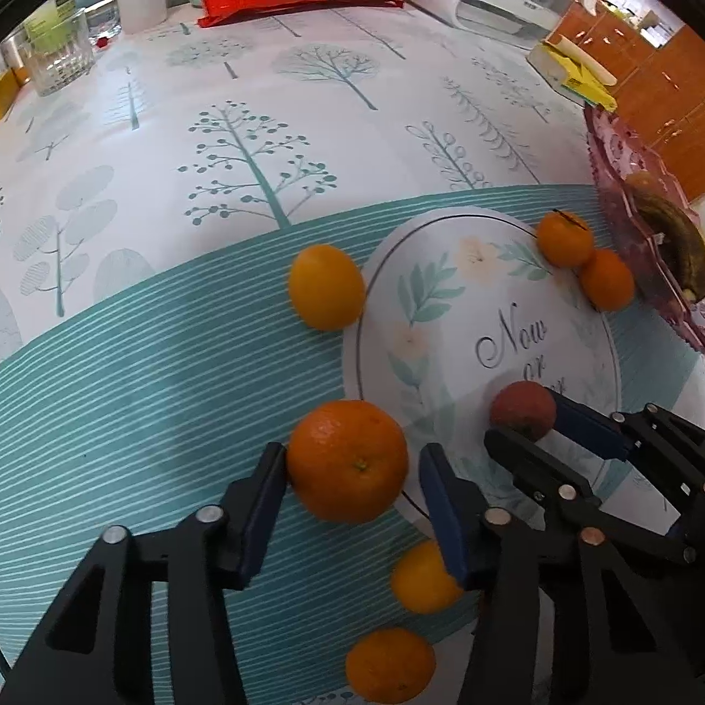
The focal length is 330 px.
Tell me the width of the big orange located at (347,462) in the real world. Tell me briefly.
Just about 4.3 cm.
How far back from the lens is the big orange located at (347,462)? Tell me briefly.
About 10.5 cm from the camera.
